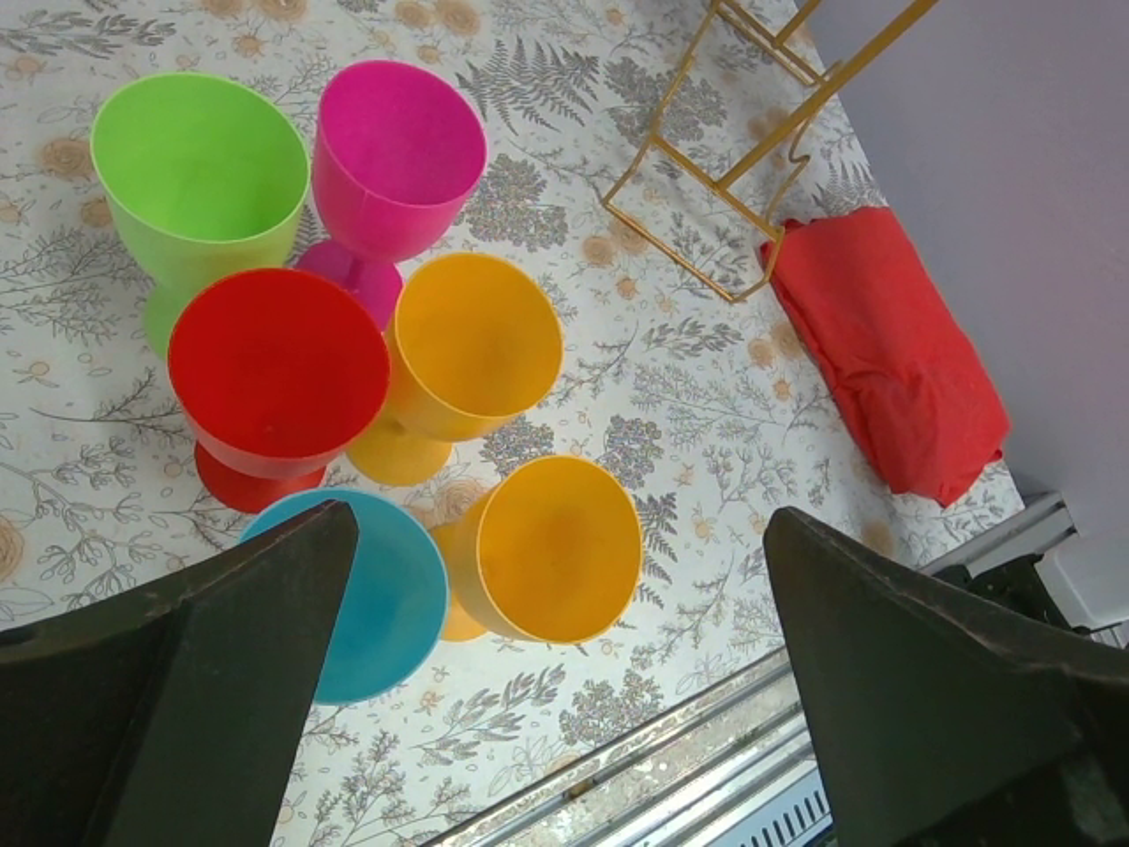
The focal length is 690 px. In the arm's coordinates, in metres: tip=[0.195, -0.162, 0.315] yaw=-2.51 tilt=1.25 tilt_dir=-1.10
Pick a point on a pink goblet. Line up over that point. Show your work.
Pink goblet: pixel (401, 140)
Where the gripper would land: (387, 594)
Error right in the image ≈ -0.010 m, ignoring height (the point only appears right of the landing spot because of the viewpoint)
Error up in the image ≈ 0.249 m
Image right, in the arm's axes = (cos(yaw), sin(yaw)) = (cos(-2.51), sin(-2.51)) = (-0.807, -0.590)
Image up, in the arm's axes = (-sin(yaw), cos(yaw)) = (0.590, -0.807)
Move = error right × image right + error up × image up = -0.010 × (-0.807, -0.590) + 0.249 × (0.590, -0.807) = (0.155, -0.195) m
New position = tip + move = (0.195, -0.162) + (0.155, -0.195) = (0.350, -0.357) m
Distance to move = √(0.155² + (-0.195)²) = 0.249 m
Lined up to begin with (within 0.02 m)? 0.249 ≥ 0.02, so no
